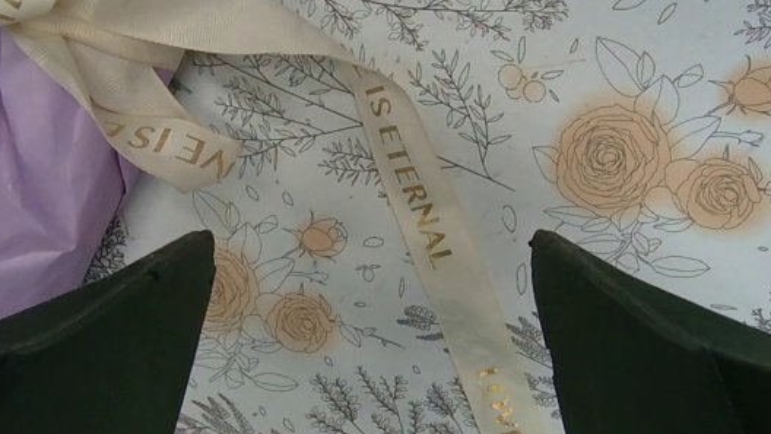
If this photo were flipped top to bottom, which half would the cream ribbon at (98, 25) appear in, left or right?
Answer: left
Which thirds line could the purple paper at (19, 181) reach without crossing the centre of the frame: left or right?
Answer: left
